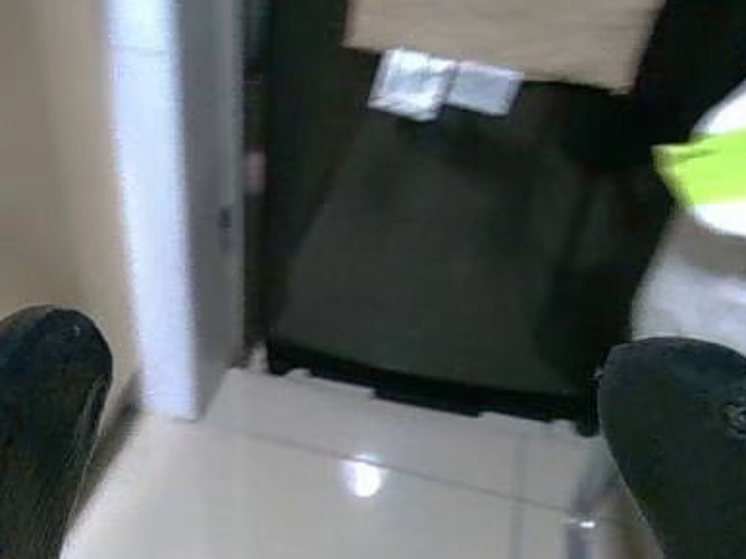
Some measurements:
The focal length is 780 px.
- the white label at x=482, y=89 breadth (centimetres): 6.6
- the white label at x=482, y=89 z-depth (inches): 33.4
